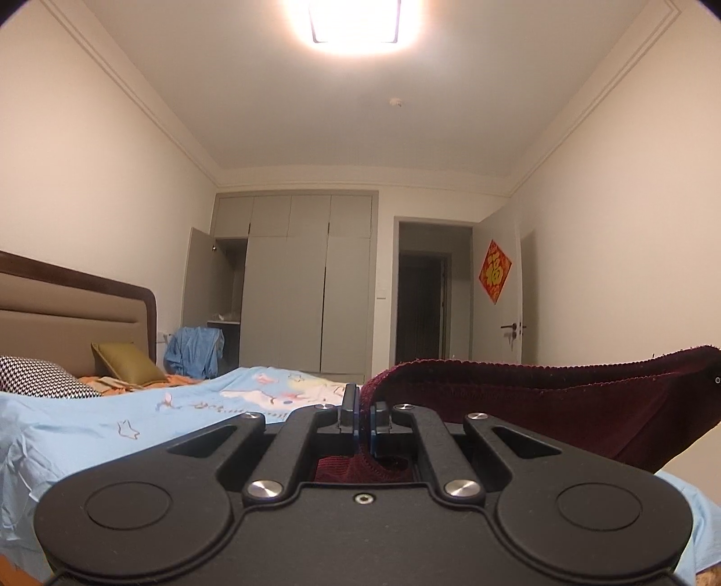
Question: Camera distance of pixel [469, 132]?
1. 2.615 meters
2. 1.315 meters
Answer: 1

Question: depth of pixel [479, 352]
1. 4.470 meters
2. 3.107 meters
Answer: 2

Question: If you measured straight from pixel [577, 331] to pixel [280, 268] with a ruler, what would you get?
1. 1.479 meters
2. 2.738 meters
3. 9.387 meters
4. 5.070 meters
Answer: 2

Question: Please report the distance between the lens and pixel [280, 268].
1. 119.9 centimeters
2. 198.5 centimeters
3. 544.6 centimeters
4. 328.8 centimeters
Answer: 4

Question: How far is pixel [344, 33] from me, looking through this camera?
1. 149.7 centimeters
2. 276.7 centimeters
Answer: 1

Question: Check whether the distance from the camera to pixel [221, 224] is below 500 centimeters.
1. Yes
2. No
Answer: 1

